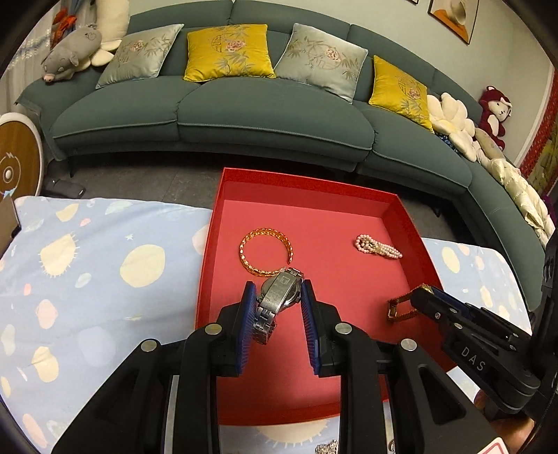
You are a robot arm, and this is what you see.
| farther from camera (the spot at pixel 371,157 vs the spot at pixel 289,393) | The spot at pixel 371,157 |
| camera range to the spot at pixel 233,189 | 10.0 in |
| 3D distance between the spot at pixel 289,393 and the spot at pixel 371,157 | 32.0 in |
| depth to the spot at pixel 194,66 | 27.5 in |
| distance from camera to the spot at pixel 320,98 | 28.7 in |
